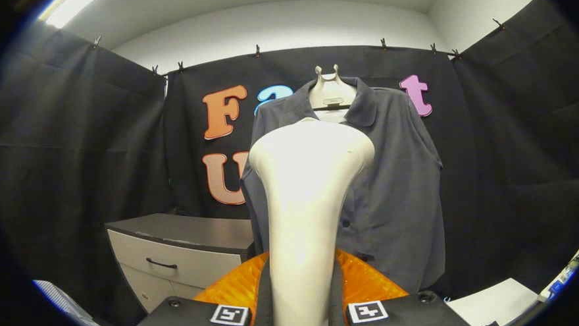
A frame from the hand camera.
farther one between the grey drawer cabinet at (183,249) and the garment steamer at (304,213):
The grey drawer cabinet.
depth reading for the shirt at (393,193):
47 centimetres.
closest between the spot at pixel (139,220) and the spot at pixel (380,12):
The spot at pixel (139,220).
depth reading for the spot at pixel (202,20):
160 centimetres.
